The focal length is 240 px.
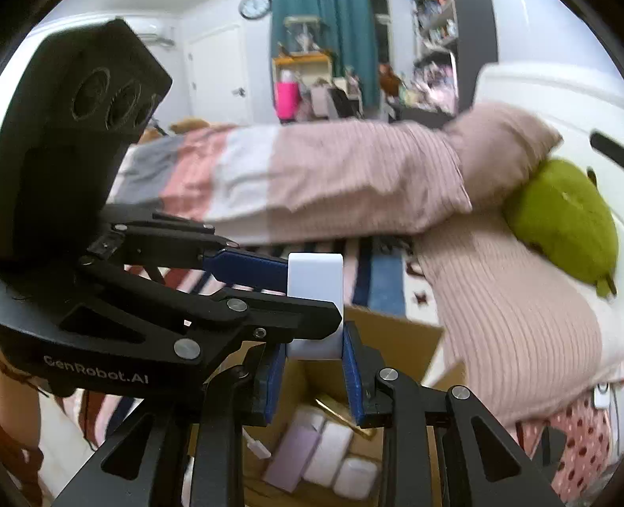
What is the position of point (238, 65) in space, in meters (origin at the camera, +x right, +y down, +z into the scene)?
(-0.889, -2.347, 2.258)

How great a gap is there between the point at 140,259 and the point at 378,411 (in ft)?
0.397

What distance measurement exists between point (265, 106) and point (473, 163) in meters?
2.880

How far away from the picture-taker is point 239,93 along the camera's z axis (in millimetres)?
2504

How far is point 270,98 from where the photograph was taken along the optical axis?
2.499m

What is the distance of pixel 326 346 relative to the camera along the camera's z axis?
0.339ft

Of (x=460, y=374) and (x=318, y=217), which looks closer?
(x=460, y=374)

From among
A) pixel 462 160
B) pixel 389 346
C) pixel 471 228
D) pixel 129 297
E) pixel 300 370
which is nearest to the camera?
pixel 129 297

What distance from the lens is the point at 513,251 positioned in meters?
0.375

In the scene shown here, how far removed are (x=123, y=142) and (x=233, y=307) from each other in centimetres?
7.8

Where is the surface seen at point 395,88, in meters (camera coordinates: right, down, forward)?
(0.732, -1.459, 1.701)

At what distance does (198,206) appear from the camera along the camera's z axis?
0.553m

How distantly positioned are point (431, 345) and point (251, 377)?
0.554 feet

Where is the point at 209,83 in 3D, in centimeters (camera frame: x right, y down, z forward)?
(-132.8, -227.0, 243.6)

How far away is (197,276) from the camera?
504 millimetres

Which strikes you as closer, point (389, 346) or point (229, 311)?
point (229, 311)

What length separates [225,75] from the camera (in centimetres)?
235.4

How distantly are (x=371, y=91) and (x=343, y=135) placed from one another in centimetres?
226.3

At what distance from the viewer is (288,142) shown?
1.885 feet

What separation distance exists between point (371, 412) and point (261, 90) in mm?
3202

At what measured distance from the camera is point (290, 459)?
0.650 feet

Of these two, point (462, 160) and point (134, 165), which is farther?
point (134, 165)

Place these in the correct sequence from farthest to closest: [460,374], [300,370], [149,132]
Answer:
[149,132] > [300,370] > [460,374]
